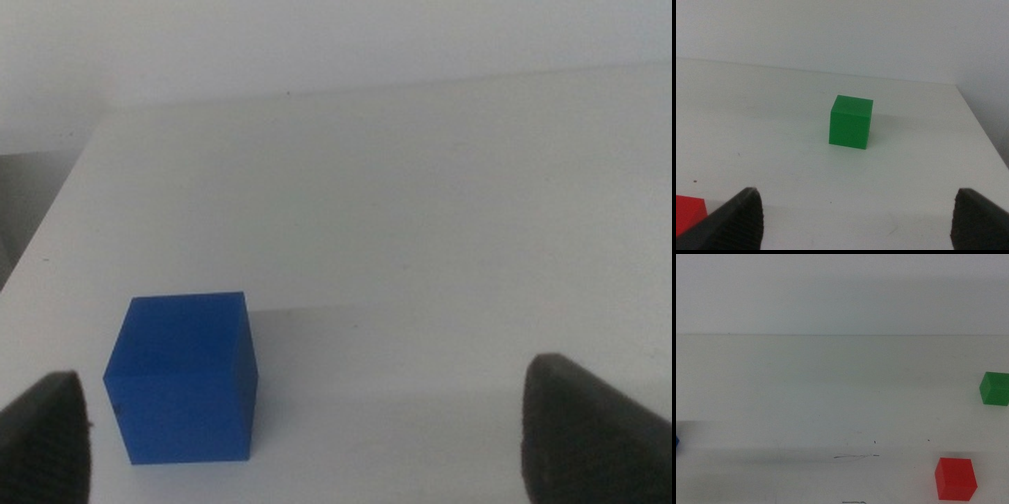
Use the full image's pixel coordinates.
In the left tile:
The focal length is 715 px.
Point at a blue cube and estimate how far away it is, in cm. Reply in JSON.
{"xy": [182, 378], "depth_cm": 25.2}
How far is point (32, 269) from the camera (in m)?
0.41
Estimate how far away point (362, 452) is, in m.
0.28
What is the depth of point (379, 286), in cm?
37.1
